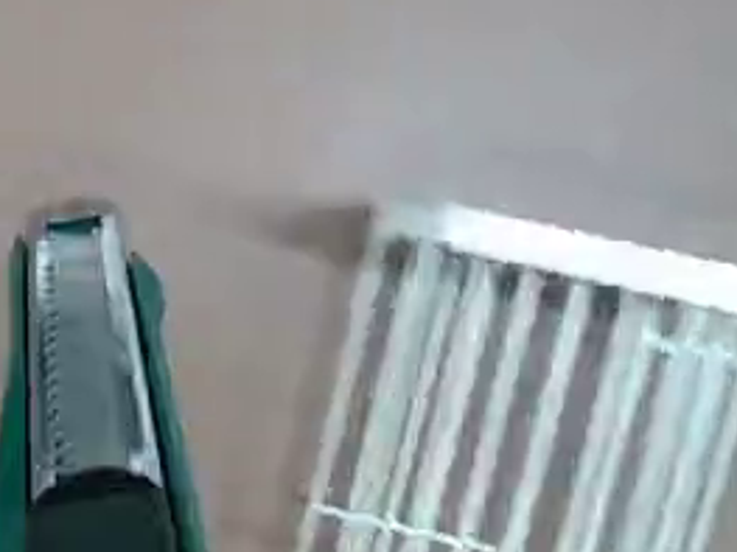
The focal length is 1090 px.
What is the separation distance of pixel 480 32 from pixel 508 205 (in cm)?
8.5

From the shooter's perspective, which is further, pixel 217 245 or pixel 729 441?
pixel 729 441

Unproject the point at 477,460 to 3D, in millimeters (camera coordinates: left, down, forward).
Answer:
(-52, 92, 554)

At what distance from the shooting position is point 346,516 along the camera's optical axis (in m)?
0.547

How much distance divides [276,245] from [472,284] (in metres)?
0.097

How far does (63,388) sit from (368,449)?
398 mm

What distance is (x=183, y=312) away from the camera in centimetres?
53.2

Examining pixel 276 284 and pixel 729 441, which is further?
pixel 729 441

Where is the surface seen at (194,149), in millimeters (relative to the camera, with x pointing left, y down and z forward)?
(86, -62, 529)

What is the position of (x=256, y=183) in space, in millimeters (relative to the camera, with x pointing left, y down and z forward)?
(56, -45, 534)

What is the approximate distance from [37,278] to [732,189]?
0.449 meters

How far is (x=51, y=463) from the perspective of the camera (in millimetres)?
143

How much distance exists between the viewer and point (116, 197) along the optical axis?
1.723 feet

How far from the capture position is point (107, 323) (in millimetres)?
173

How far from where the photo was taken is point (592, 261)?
38.1 cm

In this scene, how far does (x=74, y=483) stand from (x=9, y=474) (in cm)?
1.5

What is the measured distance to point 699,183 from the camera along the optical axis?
1.854 ft

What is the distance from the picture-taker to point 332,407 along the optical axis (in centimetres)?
54.4

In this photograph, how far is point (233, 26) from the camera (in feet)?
1.731
